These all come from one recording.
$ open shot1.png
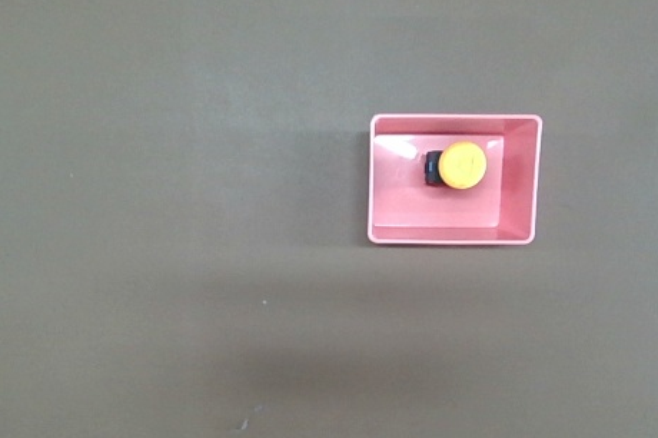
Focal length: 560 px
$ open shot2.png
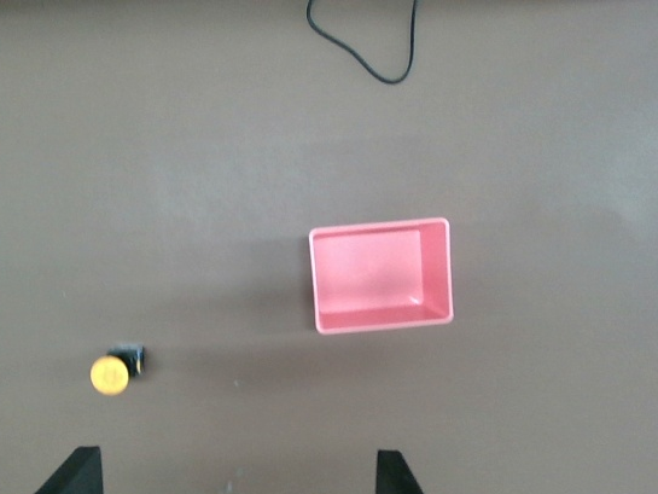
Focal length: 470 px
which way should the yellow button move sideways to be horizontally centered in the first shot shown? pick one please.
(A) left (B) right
(A) left

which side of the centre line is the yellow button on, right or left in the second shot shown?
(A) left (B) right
(A) left

